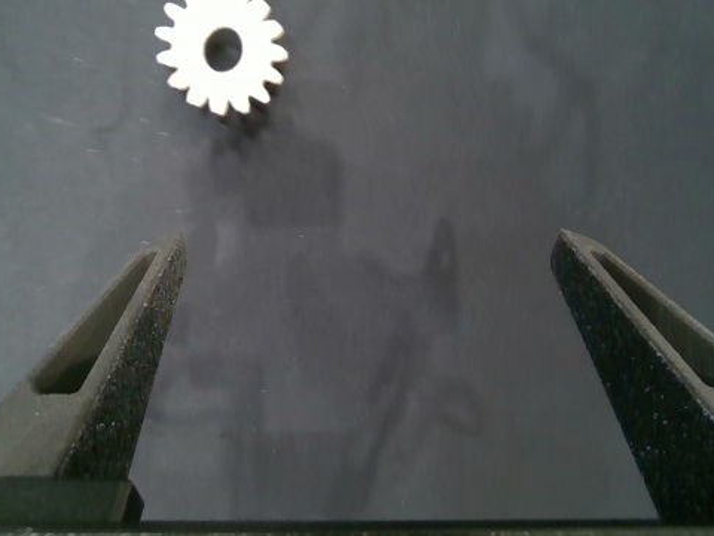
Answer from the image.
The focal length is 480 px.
the surface at column 585, row 506 depth from viewpoint	26.2 centimetres
distance from camera to the surface at column 51, row 316	19.3 centimetres
d(the surface at column 200, row 396, the surface at column 696, row 486)	18.3 centimetres
camera-to-surface at column 200, row 396 distance	21.2 centimetres
camera range to the surface at column 696, row 486	7.9 centimetres
the surface at column 643, row 73 depth (from camera)	21.2 centimetres
range delta the surface at column 173, row 475 minus the surface at column 235, row 78	5.3 centimetres
